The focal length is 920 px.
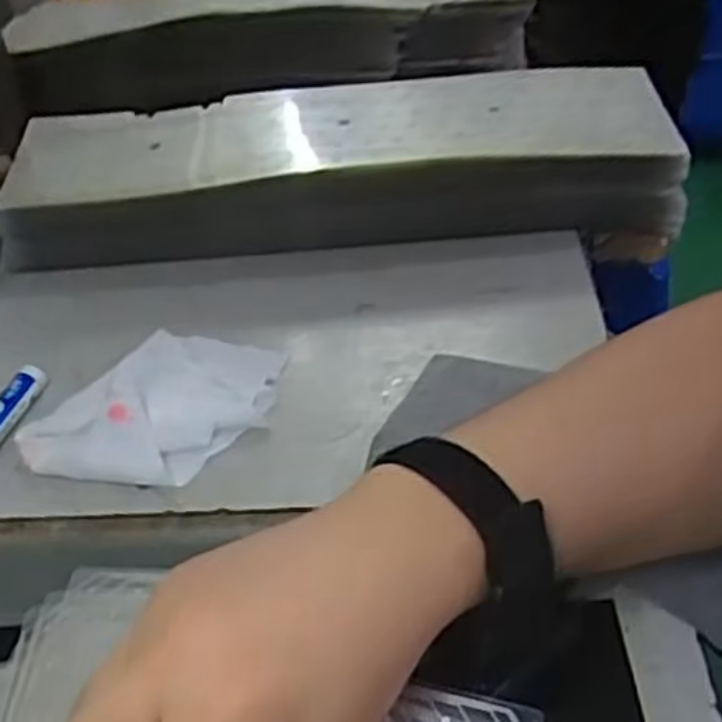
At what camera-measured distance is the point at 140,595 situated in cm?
34.7

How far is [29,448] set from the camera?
47.6 centimetres

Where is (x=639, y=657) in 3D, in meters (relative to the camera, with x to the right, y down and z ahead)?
(0.107, 0.116, 0.363)

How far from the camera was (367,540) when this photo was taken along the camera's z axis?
0.29m

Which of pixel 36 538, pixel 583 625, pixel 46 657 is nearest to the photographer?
pixel 46 657

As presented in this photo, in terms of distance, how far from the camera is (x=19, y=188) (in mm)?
584

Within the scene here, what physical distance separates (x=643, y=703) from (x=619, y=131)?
37.2 centimetres

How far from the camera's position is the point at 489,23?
2.407 ft

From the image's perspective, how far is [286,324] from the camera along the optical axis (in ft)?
1.83

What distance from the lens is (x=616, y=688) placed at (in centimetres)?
35.1

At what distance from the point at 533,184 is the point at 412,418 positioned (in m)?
0.20

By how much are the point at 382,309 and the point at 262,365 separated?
8.7 centimetres

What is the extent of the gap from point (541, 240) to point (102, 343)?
0.935ft

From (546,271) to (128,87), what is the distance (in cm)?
38.2

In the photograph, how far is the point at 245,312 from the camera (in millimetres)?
569

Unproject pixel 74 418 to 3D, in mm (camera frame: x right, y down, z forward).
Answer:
(-153, 31, 477)

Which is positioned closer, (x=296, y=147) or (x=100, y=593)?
(x=100, y=593)

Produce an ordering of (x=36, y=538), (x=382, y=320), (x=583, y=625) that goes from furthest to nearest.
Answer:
(x=382, y=320) > (x=36, y=538) > (x=583, y=625)

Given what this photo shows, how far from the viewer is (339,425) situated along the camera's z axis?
478 mm

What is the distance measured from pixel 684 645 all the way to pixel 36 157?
51.2cm

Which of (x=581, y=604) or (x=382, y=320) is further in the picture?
(x=382, y=320)

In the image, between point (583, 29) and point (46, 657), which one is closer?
point (46, 657)

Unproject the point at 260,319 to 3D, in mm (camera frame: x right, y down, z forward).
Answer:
(-62, -25, 561)
